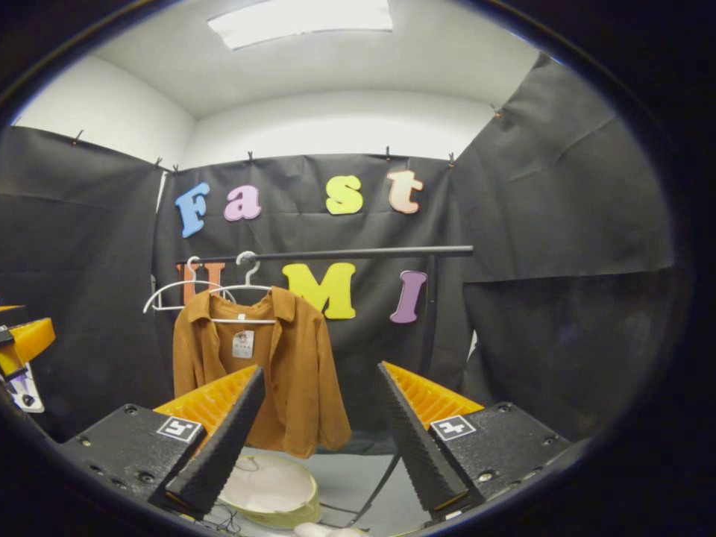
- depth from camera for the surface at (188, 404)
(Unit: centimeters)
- 7.6 cm
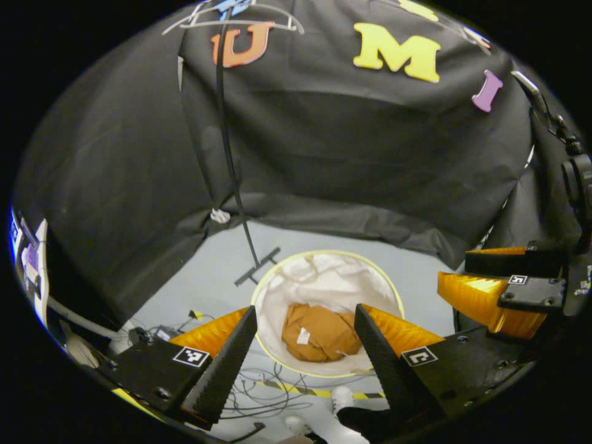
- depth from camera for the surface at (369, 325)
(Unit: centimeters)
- 11.8 cm
